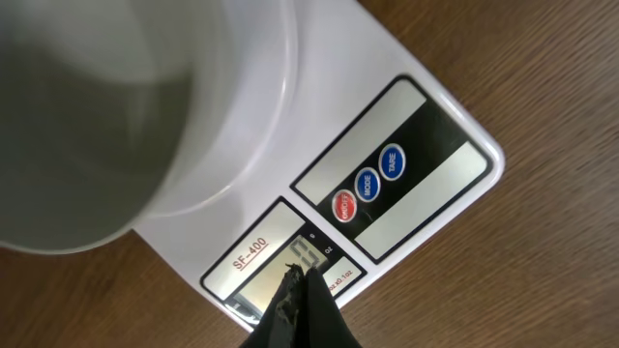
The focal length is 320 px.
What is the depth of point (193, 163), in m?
0.121
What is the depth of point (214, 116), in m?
0.121
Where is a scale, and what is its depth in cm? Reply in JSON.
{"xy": [364, 159], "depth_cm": 13.4}
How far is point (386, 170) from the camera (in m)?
0.134
